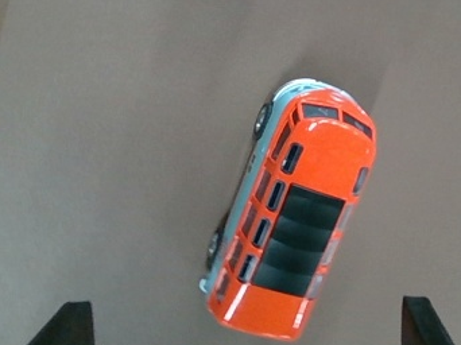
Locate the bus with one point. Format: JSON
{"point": [297, 208]}
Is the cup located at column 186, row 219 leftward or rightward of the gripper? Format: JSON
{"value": null}
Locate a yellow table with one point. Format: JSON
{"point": null}
